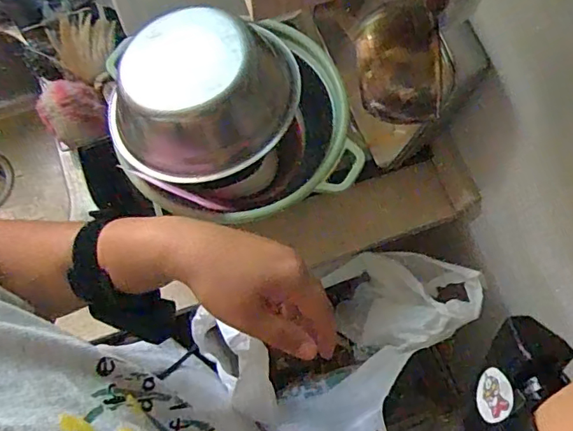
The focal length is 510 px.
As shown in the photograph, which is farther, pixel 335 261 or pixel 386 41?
pixel 335 261

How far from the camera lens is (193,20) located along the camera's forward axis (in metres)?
0.465

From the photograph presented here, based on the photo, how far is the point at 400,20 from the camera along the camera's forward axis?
13.98 inches

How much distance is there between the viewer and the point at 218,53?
17.62 inches

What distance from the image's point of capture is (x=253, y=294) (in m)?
0.346

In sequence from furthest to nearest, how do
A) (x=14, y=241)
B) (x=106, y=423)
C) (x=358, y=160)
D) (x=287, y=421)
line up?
(x=287, y=421) > (x=358, y=160) > (x=14, y=241) > (x=106, y=423)

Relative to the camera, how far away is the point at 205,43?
0.451m

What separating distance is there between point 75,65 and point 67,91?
0.032 metres

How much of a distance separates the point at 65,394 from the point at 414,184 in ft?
1.520

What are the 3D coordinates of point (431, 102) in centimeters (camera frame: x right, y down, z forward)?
(10.7, -8.4, 37.8)

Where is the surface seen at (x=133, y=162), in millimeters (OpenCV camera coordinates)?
(-146, -51, 486)

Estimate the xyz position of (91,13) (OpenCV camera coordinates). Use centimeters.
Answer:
(-24.6, -25.5, 64.3)

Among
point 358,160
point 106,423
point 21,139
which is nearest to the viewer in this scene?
point 106,423

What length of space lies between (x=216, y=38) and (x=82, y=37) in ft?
0.877

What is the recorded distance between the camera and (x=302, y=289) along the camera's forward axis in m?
0.352

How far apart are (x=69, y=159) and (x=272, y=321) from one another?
43.1 centimetres

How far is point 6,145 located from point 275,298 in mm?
697

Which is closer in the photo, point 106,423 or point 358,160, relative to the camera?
point 106,423

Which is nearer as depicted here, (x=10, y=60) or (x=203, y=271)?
(x=203, y=271)

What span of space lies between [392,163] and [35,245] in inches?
16.05

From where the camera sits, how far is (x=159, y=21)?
1.547 ft

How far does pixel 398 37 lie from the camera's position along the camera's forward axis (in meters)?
0.360

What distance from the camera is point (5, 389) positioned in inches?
9.81
